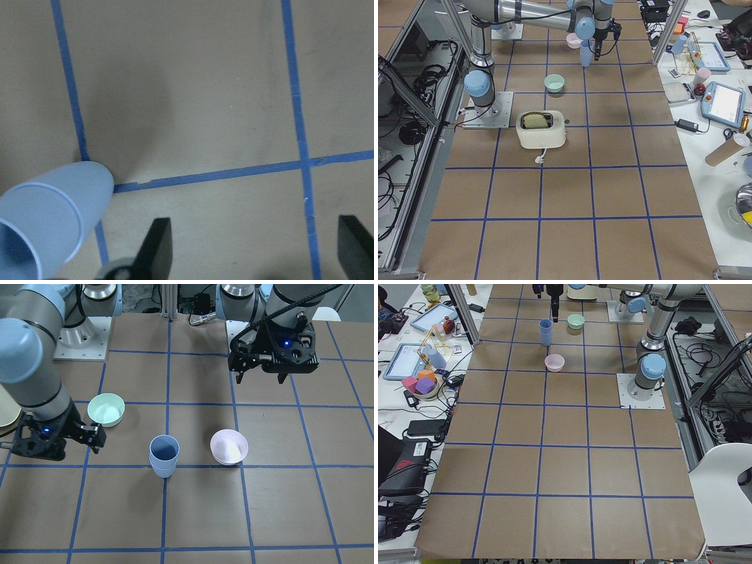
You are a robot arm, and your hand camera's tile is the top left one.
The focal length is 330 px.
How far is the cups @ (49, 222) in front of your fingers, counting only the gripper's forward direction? 87 mm
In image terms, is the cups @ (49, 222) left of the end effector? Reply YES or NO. YES
